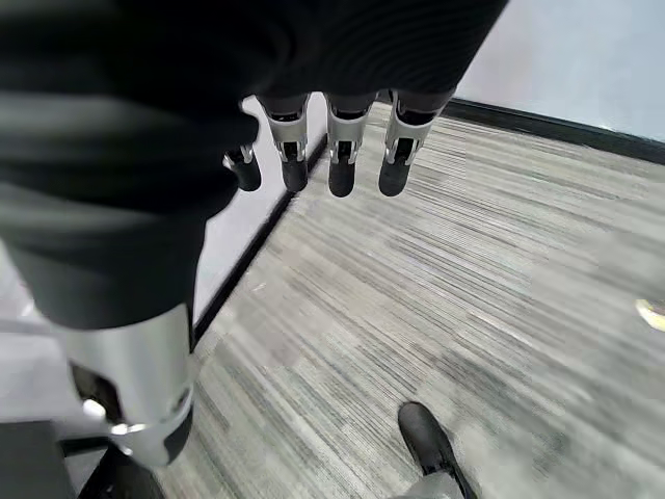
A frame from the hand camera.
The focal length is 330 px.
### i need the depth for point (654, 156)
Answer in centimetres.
Point (654, 156) sits about 52.6 centimetres away.

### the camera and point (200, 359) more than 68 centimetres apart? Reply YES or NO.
YES

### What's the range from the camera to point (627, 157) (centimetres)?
It's about 54.5 centimetres away.

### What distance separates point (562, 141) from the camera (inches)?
Looks like 23.7 inches.

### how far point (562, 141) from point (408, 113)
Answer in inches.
Just about 26.1 inches.

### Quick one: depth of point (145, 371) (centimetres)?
It's about 7.6 centimetres away.

